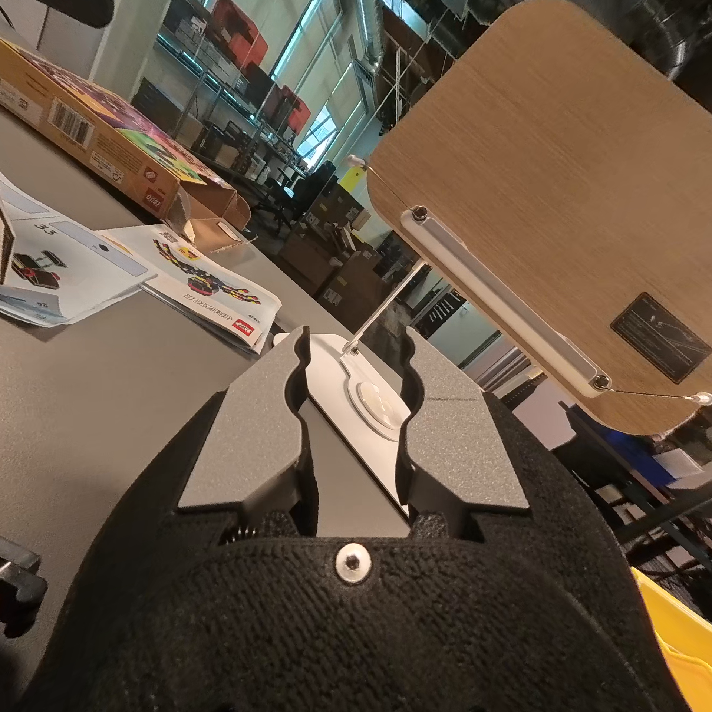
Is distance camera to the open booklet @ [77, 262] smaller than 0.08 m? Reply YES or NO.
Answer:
NO
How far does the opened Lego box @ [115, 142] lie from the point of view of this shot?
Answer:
0.260 m
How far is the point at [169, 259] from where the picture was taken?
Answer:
0.254 m
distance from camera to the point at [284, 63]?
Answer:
4.331 m
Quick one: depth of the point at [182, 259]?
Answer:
0.267 m
